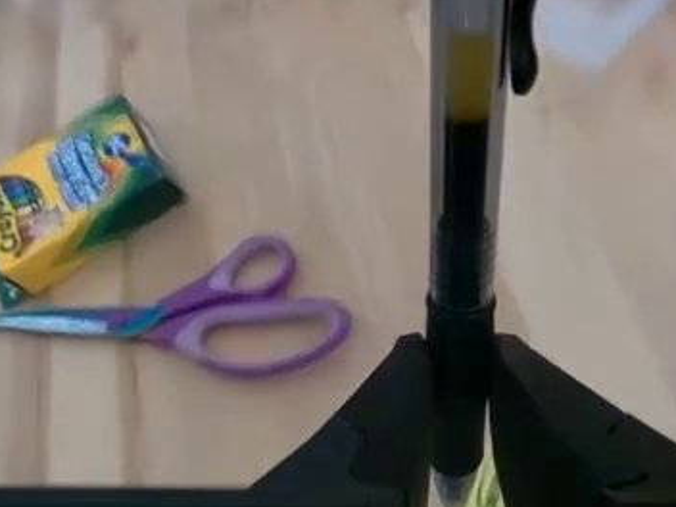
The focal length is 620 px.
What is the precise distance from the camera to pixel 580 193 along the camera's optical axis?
297 millimetres

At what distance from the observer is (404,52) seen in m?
0.37

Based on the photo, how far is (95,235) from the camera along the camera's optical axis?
342 mm

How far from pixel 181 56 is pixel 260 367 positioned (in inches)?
8.95

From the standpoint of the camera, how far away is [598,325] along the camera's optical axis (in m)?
0.27

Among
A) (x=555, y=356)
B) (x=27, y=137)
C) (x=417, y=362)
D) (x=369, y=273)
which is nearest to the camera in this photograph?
(x=417, y=362)

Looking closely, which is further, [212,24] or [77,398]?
[212,24]

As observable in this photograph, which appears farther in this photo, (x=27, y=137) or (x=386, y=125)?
(x=27, y=137)

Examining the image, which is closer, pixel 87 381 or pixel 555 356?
pixel 555 356

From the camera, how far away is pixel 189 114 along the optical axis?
0.39 meters

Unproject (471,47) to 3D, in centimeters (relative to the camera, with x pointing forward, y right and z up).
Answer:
(7.6, 1.7, 2.6)

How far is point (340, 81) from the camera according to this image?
369 mm

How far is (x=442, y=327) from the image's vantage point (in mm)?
96

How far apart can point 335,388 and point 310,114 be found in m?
0.16

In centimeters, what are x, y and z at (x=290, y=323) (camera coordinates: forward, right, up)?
(30.6, -2.2, -3.4)

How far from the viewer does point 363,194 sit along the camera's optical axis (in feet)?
1.08

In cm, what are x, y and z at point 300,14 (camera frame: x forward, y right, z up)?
(40.4, -2.3, 15.4)

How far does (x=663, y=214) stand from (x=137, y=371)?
26.6 cm

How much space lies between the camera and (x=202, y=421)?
0.29 meters

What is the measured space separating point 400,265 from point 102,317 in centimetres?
15.4

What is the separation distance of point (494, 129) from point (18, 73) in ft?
1.47

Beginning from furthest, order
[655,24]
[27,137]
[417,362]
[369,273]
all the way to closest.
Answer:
[27,137] → [655,24] → [369,273] → [417,362]

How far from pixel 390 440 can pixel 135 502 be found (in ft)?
0.12
